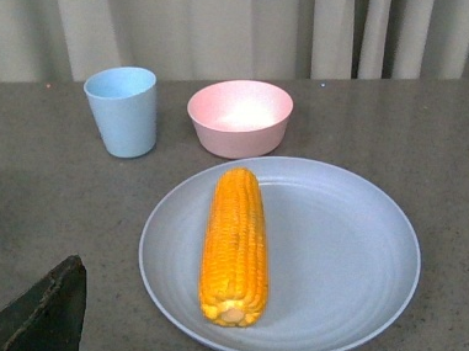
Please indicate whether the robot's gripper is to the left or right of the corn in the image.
Right.
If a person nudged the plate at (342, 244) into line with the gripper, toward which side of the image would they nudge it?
Left.
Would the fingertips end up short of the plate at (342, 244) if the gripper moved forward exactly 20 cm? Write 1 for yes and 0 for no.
1
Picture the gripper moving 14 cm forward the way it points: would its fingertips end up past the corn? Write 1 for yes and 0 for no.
0
